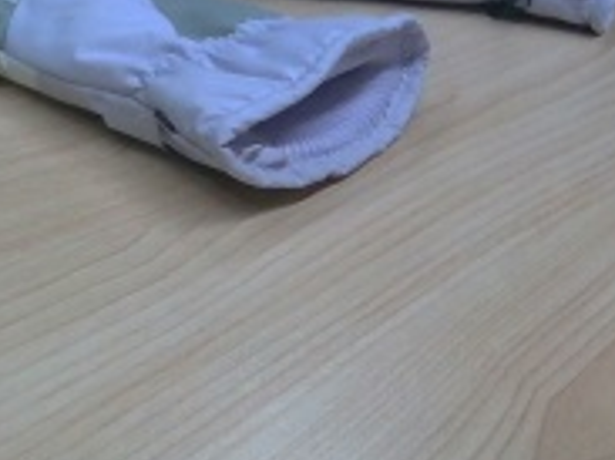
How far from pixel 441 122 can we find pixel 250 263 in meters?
0.122

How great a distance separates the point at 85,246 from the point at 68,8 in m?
0.113

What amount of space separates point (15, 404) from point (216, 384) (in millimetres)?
47

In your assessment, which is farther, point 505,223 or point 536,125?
point 536,125

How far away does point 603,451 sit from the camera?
0.537 ft

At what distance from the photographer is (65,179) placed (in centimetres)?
24.7

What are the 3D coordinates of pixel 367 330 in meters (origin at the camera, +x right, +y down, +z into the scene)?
(0.016, 0.027, 0.192)

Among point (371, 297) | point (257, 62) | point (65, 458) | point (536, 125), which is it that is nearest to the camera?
point (65, 458)

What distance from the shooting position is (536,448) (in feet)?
0.535

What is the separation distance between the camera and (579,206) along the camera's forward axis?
0.251 meters

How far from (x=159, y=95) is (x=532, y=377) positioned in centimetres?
14.5

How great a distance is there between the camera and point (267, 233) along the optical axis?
0.747ft

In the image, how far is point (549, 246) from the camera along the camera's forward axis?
230 millimetres

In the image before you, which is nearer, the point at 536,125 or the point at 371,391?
the point at 371,391

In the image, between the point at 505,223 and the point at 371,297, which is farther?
the point at 505,223

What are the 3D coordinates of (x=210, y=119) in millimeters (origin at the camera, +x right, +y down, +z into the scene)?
(-30, -34, 224)

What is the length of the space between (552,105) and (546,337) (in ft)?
0.492

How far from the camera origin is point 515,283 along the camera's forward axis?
0.214 meters

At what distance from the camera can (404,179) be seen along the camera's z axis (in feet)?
0.855

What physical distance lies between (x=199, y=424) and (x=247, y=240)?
75 mm

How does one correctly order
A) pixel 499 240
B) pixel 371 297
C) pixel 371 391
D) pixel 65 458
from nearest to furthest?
pixel 65 458 < pixel 371 391 < pixel 371 297 < pixel 499 240

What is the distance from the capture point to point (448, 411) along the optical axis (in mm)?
170

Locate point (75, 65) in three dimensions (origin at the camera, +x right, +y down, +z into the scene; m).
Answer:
(-0.084, -0.059, 0.262)
